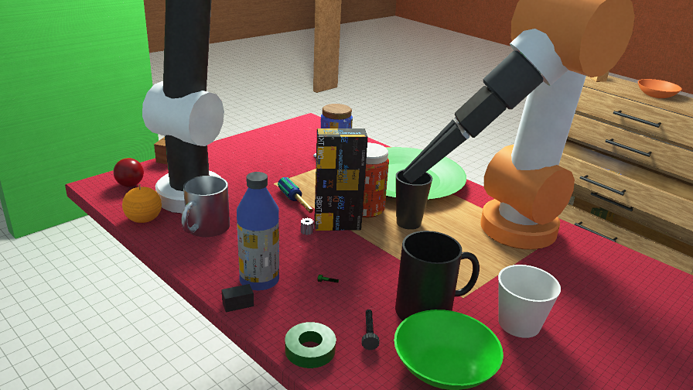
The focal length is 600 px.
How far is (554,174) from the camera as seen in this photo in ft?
3.257

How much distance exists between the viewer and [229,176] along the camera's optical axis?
124.5 cm

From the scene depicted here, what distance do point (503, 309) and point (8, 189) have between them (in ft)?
5.878

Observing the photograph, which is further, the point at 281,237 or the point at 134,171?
the point at 134,171

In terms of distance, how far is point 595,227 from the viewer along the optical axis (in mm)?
2223

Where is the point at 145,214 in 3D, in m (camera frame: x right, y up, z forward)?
(-0.351, -0.034, 1.038)

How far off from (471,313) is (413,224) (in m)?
0.241

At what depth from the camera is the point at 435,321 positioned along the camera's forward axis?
2.728ft

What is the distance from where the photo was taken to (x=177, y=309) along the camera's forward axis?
180.0 cm

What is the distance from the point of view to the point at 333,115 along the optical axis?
1.331 m

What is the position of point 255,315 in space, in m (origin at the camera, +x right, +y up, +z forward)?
(-0.132, -0.174, 0.862)

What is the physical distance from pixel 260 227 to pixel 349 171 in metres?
0.224

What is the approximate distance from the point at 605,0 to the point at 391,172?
630 millimetres

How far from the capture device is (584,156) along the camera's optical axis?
90.09 inches

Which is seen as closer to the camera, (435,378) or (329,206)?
(435,378)

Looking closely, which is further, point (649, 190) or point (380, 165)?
point (649, 190)

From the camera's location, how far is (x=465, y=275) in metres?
0.975

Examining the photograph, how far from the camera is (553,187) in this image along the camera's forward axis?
1.009m

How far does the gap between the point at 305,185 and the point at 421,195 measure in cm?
27.7

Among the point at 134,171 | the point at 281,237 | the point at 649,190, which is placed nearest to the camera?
the point at 281,237

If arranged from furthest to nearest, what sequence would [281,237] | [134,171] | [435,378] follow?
[134,171] → [281,237] → [435,378]

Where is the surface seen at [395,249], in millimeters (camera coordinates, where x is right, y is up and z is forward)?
(85, -94, 1031)

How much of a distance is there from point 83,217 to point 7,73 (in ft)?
1.954
